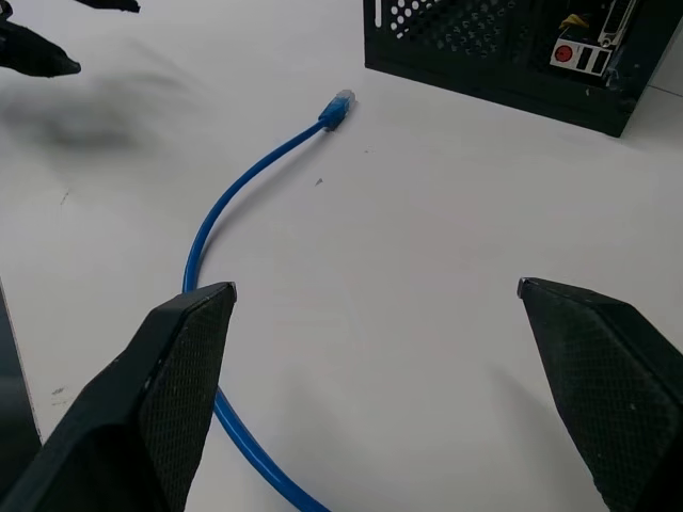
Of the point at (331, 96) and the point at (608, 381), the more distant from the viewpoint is the point at (331, 96).
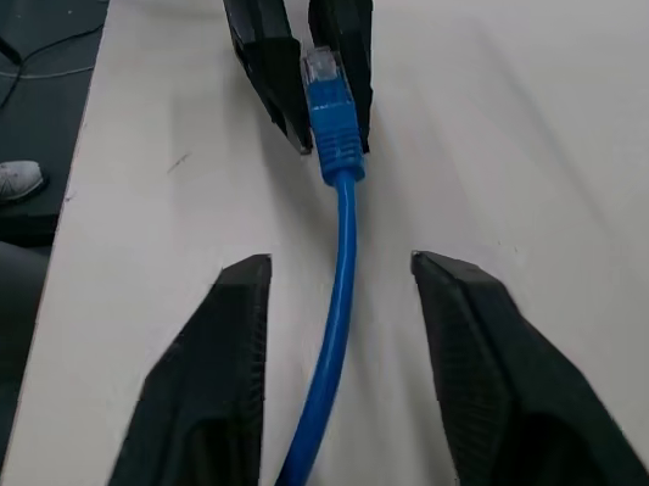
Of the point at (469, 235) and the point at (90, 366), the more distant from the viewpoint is the point at (469, 235).
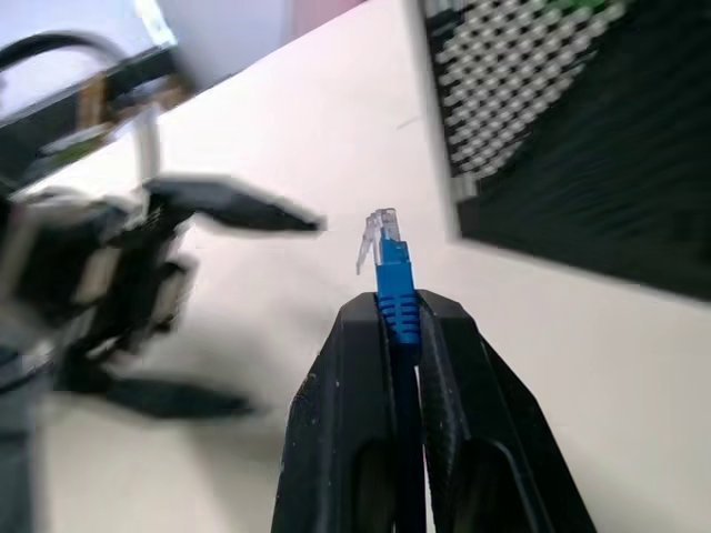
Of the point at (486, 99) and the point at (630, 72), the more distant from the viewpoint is the point at (486, 99).
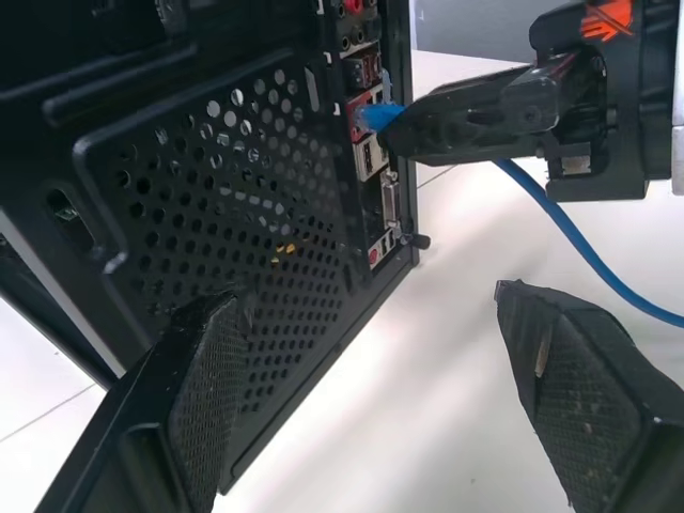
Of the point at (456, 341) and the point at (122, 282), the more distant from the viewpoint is the point at (456, 341).
